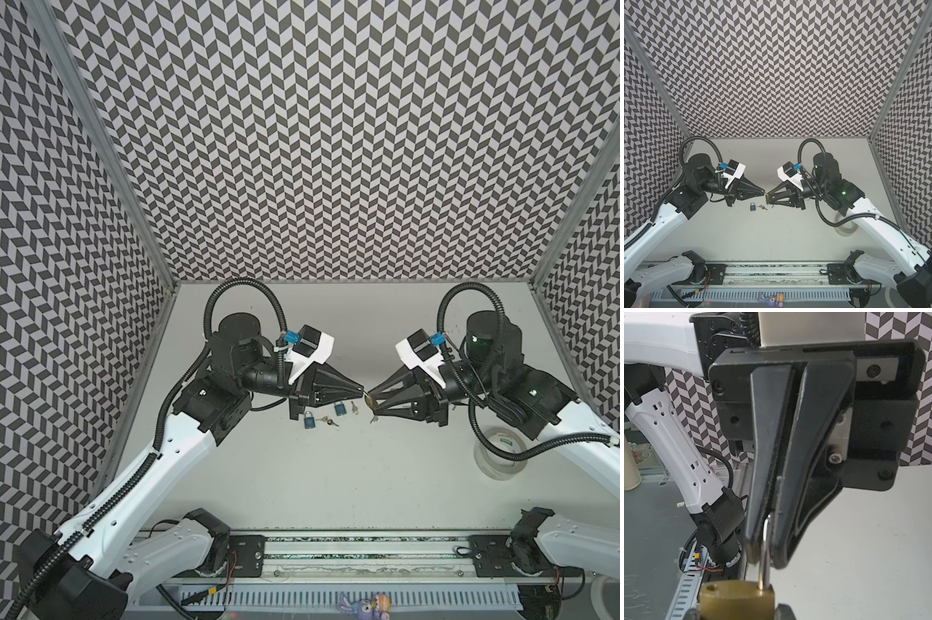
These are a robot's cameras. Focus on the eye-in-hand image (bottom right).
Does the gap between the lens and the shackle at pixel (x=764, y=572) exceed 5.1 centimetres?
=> yep
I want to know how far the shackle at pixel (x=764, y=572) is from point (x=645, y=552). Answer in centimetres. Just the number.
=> 57.7
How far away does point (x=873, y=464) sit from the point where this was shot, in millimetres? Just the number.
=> 153
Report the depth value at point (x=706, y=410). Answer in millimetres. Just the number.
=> 722
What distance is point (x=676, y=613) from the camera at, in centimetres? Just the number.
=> 45.3
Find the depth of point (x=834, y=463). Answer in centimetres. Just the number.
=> 14.5
